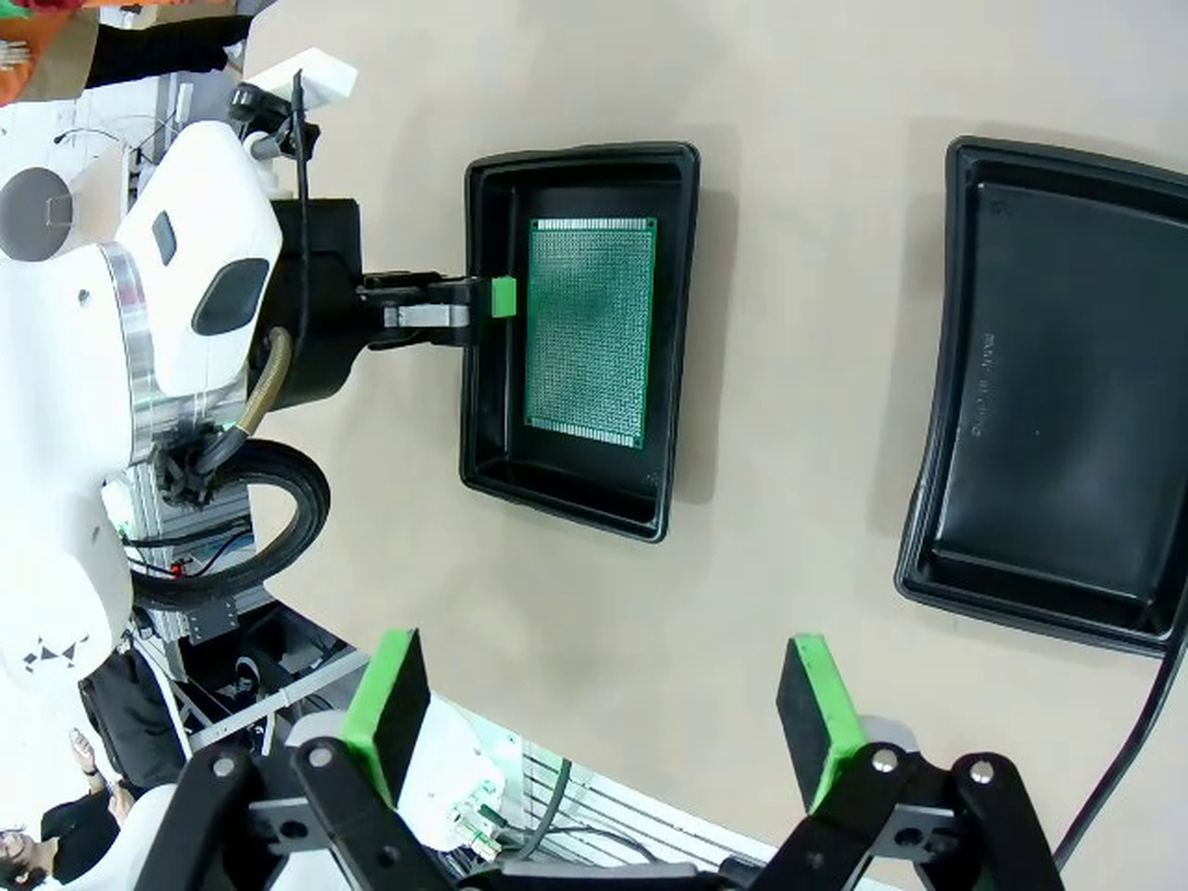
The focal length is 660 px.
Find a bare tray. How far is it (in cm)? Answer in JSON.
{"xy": [1060, 409], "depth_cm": 23.0}
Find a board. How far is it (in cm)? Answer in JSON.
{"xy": [591, 333], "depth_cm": 35.3}
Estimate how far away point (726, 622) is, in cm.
34.5
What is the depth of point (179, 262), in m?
0.170
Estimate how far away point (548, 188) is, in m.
0.345
